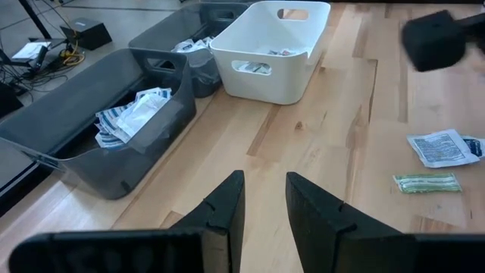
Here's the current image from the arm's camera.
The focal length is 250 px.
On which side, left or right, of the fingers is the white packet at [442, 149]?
right
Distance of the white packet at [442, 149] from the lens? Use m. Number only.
0.267
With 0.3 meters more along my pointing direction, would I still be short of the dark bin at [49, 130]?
no
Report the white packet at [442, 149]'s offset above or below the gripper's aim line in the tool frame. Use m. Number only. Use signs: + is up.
-0.046
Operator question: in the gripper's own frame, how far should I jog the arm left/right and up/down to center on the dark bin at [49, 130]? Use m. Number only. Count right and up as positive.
(-0.256, -0.039)
